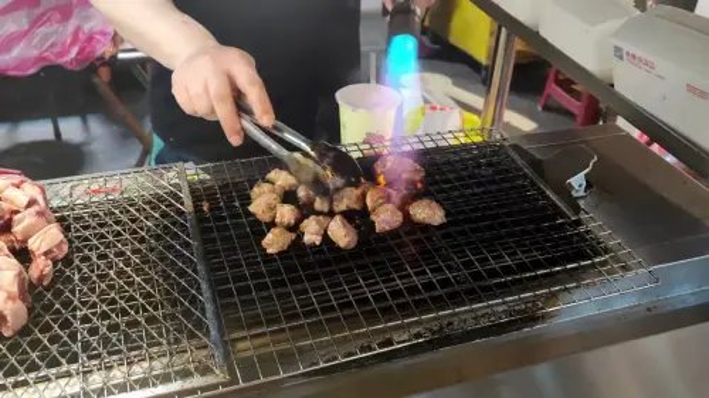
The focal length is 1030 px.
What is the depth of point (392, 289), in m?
1.050
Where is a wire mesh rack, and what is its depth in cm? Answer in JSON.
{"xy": [402, 264], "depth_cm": 108.6}
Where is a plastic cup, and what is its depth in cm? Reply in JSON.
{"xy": [367, 112], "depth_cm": 137.6}
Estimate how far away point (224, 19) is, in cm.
141.7
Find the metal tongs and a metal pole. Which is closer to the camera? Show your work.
Metal tongs: at (312, 159), depth: about 117.3 cm
Metal pole: at (499, 81), depth: about 146.2 cm
Comparison: 117.3 < 146.2
Answer: metal tongs
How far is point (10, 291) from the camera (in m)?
1.008
